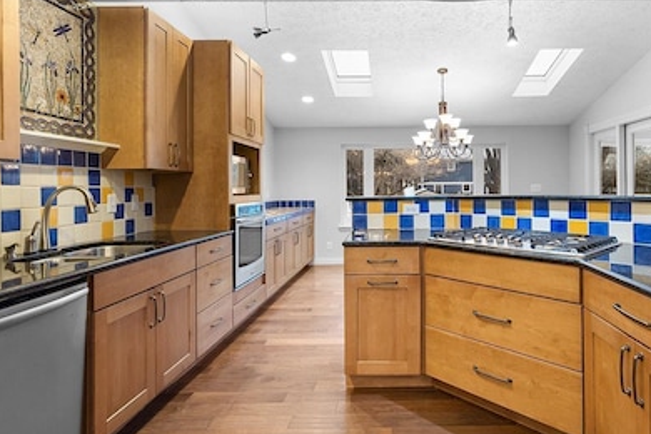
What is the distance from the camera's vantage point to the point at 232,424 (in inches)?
90.0

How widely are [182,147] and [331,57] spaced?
107 inches

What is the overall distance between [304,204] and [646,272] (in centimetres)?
585

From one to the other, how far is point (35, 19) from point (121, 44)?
49cm

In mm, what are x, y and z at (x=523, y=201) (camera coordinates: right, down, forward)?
(1186, -95, 2458)

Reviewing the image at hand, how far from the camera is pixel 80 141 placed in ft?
8.46

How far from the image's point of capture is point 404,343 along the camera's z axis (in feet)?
7.92

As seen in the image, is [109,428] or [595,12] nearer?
[109,428]

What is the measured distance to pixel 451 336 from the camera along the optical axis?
7.31ft

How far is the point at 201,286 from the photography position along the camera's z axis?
2896 mm

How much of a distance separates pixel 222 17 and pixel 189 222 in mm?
2112

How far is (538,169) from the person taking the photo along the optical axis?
6548 millimetres

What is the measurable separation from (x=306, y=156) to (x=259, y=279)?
10.9ft

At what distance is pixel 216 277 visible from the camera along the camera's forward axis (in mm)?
3119

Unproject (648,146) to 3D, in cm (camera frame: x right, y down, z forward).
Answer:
(375, -82, 453)

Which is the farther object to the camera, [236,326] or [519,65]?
[519,65]

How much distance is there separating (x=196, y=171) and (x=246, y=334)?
132cm

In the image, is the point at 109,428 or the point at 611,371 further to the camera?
the point at 109,428

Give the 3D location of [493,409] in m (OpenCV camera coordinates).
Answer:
(0.85, 0.96, 2.14)

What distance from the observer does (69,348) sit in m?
1.82

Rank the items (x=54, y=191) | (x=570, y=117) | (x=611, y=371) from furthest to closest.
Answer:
(x=570, y=117) → (x=54, y=191) → (x=611, y=371)

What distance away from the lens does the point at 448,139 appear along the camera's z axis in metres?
4.63

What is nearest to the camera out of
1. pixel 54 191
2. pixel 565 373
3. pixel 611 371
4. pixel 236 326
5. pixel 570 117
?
pixel 611 371
